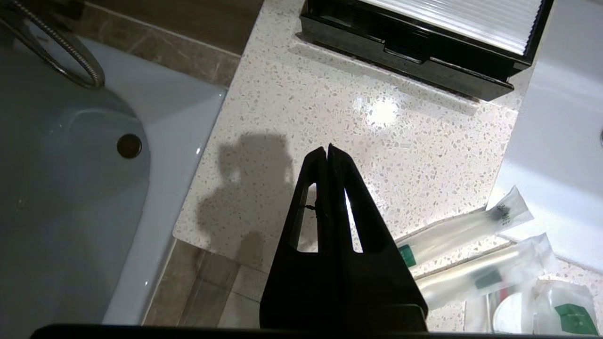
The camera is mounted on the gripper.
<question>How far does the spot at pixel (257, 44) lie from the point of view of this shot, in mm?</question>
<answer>348 millimeters</answer>
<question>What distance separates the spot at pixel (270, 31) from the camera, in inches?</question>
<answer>13.7 inches</answer>
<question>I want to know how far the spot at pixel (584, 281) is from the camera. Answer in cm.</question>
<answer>32.2 centimeters</answer>
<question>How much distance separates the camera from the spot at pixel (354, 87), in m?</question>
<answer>0.346 meters</answer>
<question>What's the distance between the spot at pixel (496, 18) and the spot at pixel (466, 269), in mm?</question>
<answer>252 millimeters</answer>
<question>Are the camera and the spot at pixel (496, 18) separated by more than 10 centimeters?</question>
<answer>yep</answer>
